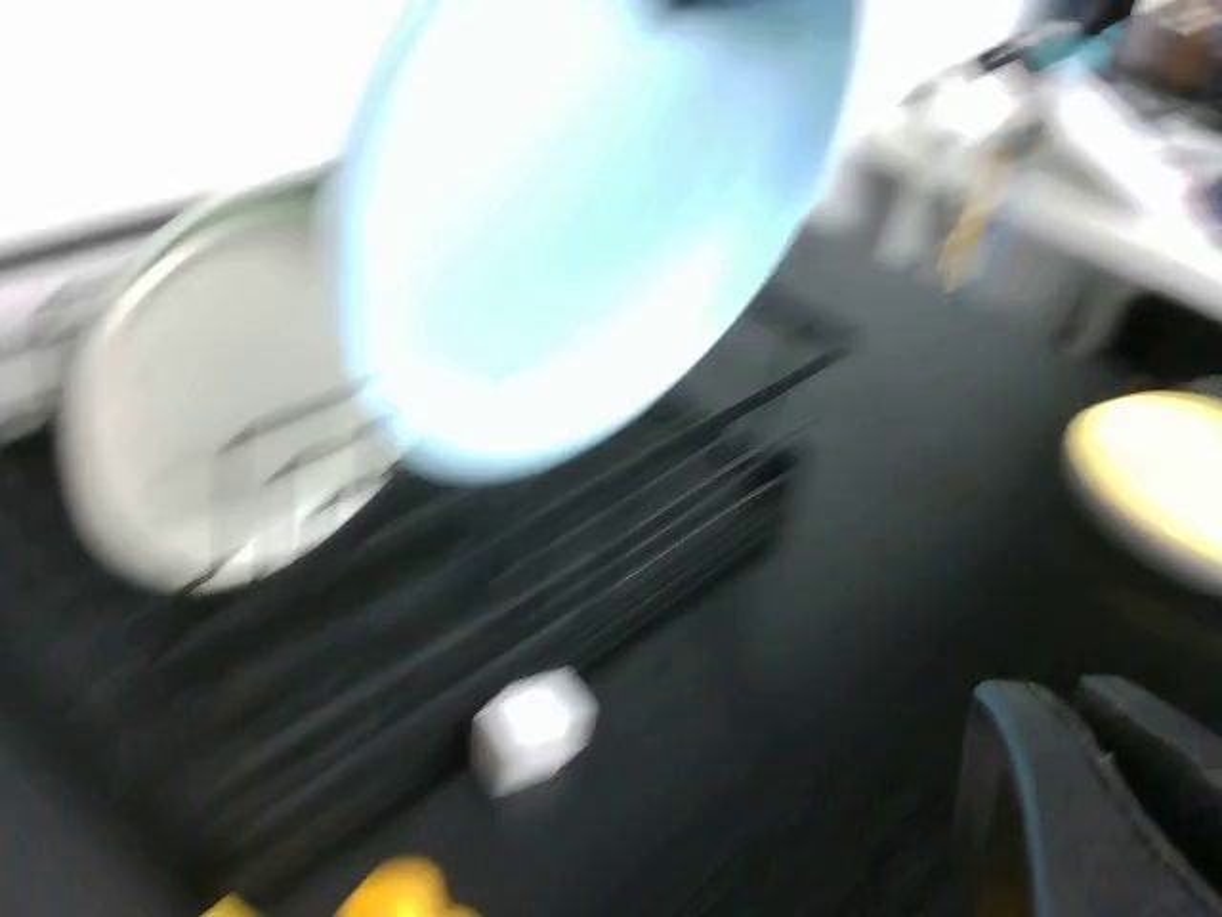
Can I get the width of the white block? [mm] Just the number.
43

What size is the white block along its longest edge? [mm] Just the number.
67

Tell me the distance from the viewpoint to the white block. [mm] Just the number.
513

